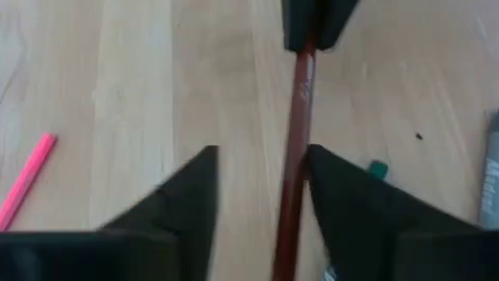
To bring the long pink pencil located at column 14, row 200 toward the grey pen located at column 497, row 162, should the gripper drag it leftward in the image?
no
If the arm is centered on the long pink pencil located at column 14, row 200 and needs to be centered on the grey pen located at column 497, row 162, does it move right or left in the camera view?
right
